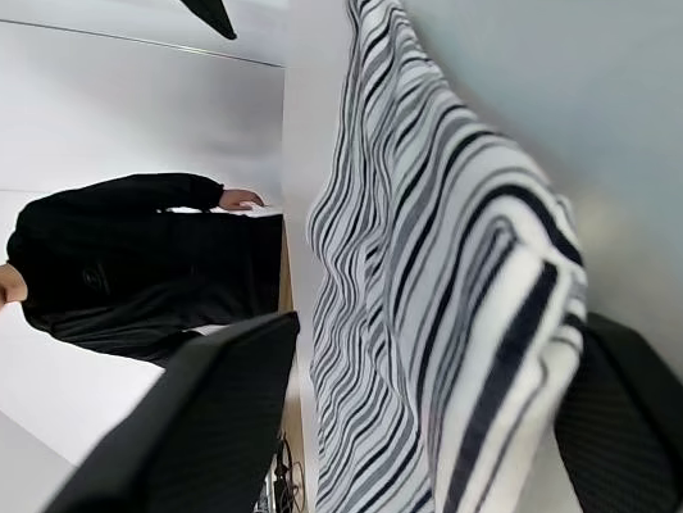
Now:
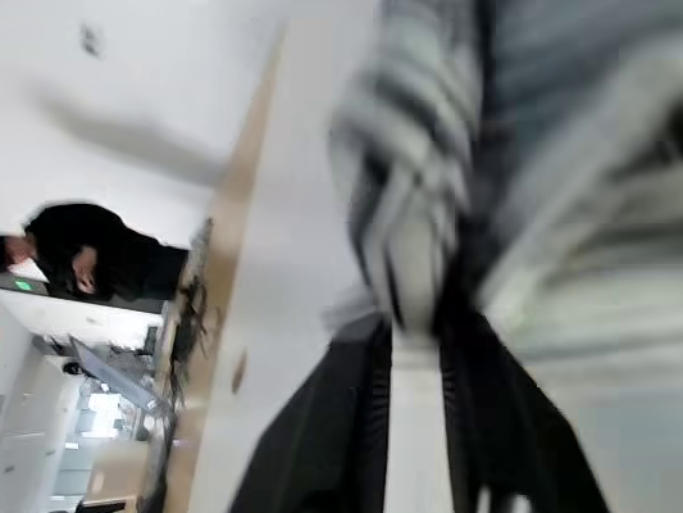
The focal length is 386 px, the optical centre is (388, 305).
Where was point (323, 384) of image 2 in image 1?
on the gripper
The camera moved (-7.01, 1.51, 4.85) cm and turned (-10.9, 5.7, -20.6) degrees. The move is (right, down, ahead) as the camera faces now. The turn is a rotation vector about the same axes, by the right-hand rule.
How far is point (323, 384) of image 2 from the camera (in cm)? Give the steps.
Match in image 1: it moves with the camera, so can't triangulate
Estimated depth ≈ 6.7 cm
